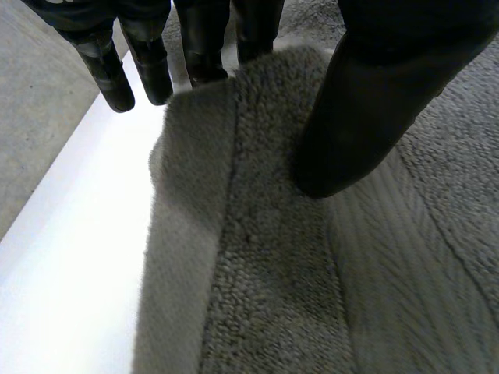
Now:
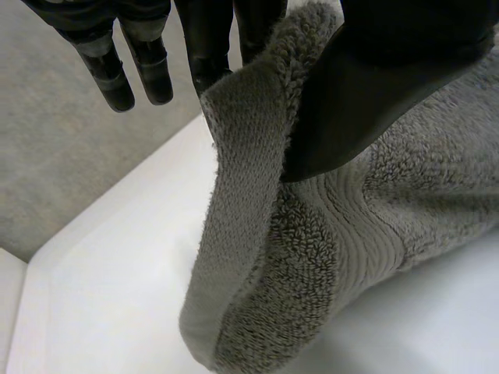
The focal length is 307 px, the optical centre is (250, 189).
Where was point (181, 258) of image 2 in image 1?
[97, 336]
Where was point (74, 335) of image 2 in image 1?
out of view
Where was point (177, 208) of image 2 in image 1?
[77, 257]
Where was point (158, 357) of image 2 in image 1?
out of view
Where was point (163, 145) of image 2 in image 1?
[46, 174]
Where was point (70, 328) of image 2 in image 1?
out of view
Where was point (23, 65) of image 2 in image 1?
out of view
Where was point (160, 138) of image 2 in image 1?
[38, 167]
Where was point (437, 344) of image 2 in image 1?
out of view
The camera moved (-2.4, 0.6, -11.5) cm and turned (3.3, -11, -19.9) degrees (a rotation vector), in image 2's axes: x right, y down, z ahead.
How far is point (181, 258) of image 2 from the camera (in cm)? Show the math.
Match in image 1: (97, 336)
Lens distortion: small
With the camera's turn undone = (97, 336) rotated by (-3.3, 11, 19.9) degrees = (121, 296)
Disparity in x = 121 - 181 = -60 px
Pixels from centre = 121 - 250 = -129 px
Depth = (focal length × move right - pixels from centre × move ahead) / disparity = (307 × (-2.4) - (-129) × (-11.5)) / (-60) = (-736.8 - 1483.5) / (-60) = -2220.3 / (-60) = 37.0 cm
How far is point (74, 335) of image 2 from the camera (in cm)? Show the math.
Match in image 1: out of view, so can't triangulate
Depth ≈ 36.6 cm
